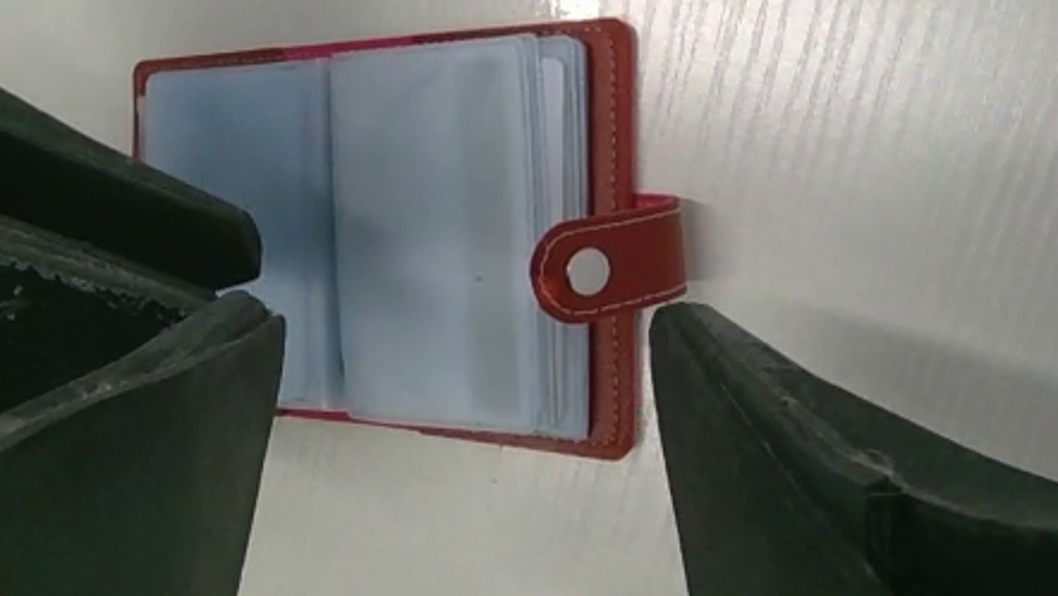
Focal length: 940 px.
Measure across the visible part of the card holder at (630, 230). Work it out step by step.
Real size ≈ 10.2 cm
Edges: (394, 39), (430, 432)
Size in the image = √((430 - 394)² + (432 - 39)²) = 395 px
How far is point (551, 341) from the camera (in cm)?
22.4
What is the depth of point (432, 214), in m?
0.24
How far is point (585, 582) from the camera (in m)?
0.23
